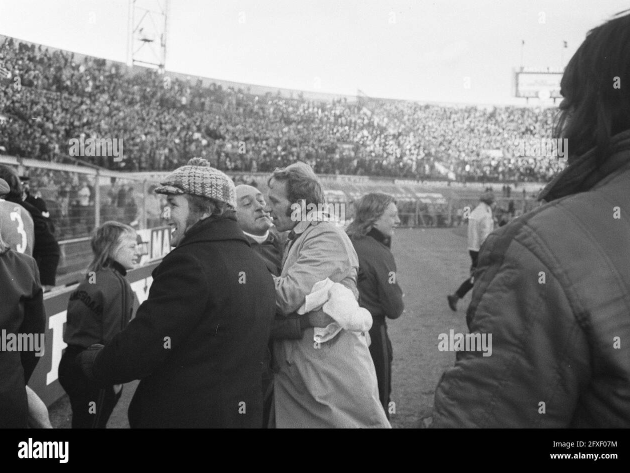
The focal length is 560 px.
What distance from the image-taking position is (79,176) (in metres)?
6.09

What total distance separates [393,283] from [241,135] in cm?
2339

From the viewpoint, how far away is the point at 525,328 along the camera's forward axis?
1012mm

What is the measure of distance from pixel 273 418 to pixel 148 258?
5.70 meters

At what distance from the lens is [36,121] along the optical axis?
1089 cm

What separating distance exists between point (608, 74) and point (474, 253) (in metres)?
8.86

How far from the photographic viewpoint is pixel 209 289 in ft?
6.63

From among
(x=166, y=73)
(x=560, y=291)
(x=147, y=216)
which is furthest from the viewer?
(x=166, y=73)

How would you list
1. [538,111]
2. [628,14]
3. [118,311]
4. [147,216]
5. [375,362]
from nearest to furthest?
[628,14] → [118,311] → [375,362] → [147,216] → [538,111]

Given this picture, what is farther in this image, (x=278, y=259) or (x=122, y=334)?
(x=278, y=259)

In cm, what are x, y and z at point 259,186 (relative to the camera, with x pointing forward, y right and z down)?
(2167, -212, -193)

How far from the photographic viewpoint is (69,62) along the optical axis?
52.8 ft

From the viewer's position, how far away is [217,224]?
2.21 m

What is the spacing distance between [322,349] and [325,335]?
0.22ft

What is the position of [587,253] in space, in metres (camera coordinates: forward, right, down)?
(1.00, 0.48, 0.03)

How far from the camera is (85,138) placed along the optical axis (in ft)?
46.1

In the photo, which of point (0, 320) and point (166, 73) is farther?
point (166, 73)

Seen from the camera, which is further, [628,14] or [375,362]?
[375,362]

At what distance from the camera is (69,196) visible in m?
5.90

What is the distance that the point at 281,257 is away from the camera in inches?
138

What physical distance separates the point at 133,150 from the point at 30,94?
594 centimetres

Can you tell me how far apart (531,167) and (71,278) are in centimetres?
3151

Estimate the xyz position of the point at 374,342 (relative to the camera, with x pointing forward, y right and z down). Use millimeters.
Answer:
(3828, 403, 716)
